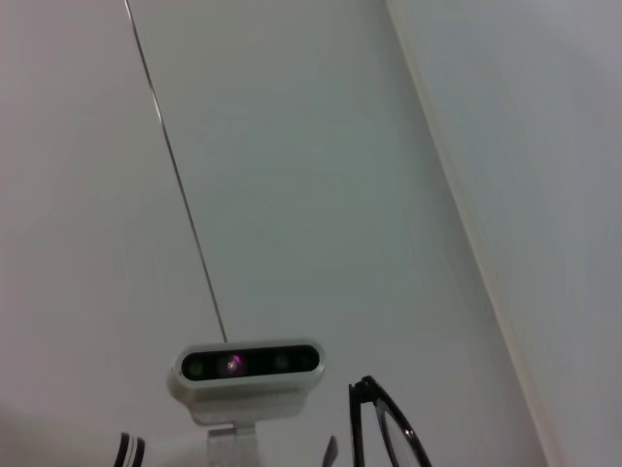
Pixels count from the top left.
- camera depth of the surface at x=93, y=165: 70.9 centimetres.
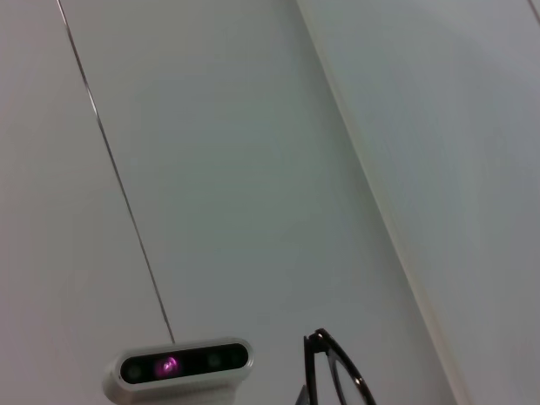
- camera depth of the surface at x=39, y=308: 66.8 centimetres.
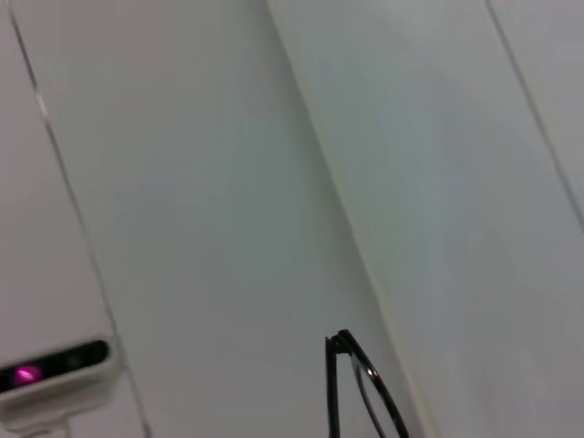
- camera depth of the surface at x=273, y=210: 78.0 centimetres.
